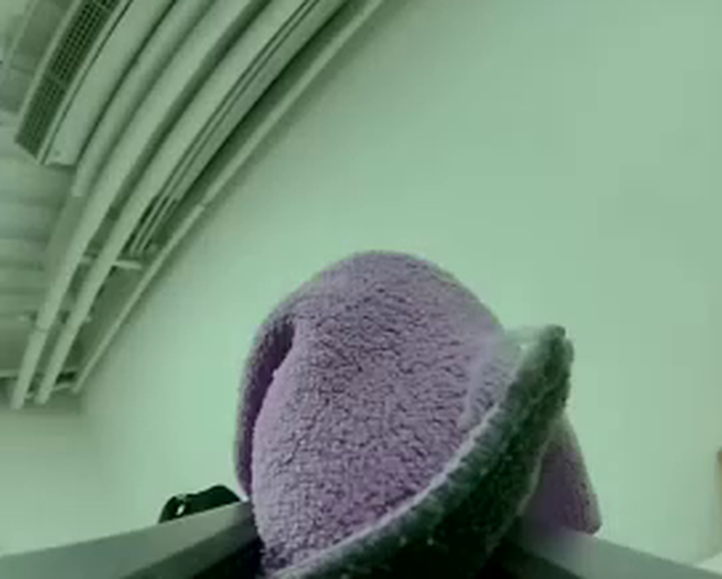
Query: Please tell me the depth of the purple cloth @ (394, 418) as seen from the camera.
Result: 82 mm
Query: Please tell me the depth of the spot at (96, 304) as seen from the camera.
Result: 2351 mm
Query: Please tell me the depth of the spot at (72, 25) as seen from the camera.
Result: 1067 mm
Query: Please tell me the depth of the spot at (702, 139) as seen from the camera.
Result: 904 mm
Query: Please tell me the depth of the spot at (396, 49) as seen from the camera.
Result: 1433 mm
